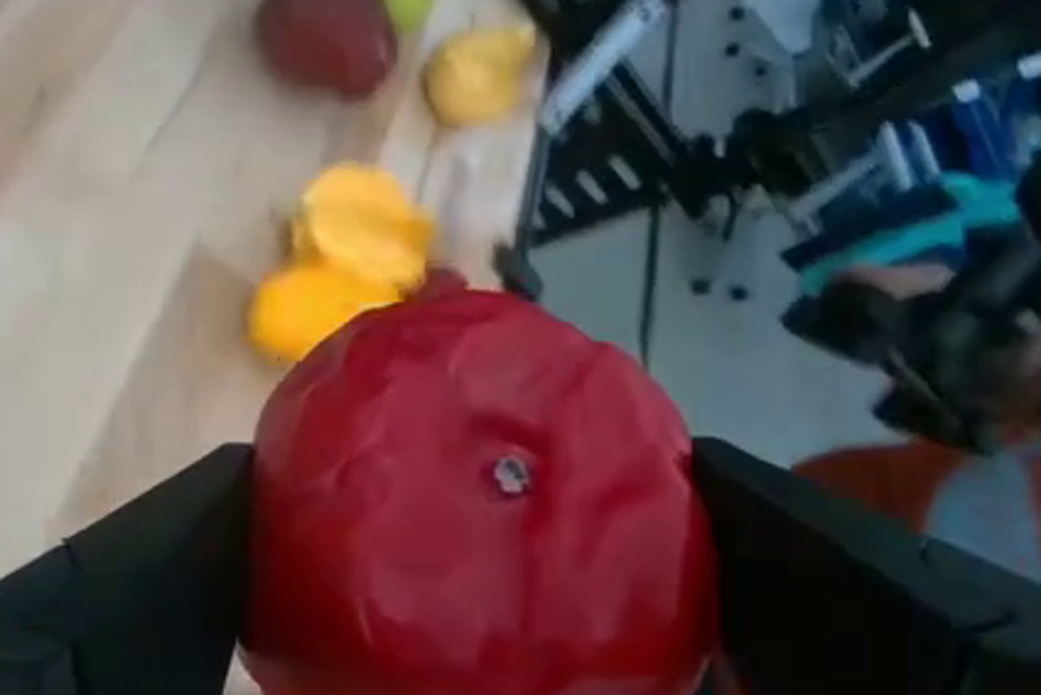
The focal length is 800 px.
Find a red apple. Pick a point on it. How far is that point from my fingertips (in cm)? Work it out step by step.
Where the fingertips would meet: pixel (477, 478), depth ≈ 11.0 cm
Red apple: pixel (477, 531), depth ≈ 8.3 cm
Forward = object depth - fingertip depth = 8.3 - 11.0 = -2.7 cm
Right of the fingertips ≈ -0.2 cm
Down from the fingertips ≈ 0.1 cm
Straight-line distance = √(forward² + right² + down²) = √((-2.7)² + (-0.2)² + 0.1²) = 2.7 cm
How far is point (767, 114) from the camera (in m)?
0.84
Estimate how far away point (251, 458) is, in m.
0.10
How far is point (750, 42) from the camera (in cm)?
410.1
